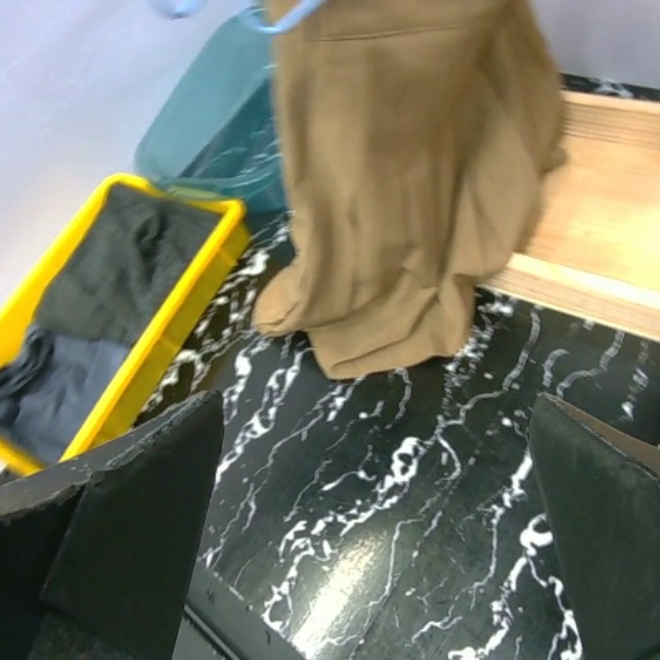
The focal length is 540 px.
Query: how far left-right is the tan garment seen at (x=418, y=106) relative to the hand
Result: Right 3.2 centimeters.
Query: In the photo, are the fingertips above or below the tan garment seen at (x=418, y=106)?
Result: Below.
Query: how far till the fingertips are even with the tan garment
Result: 28.6 centimeters.
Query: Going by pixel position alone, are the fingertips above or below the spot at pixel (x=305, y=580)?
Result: Above.
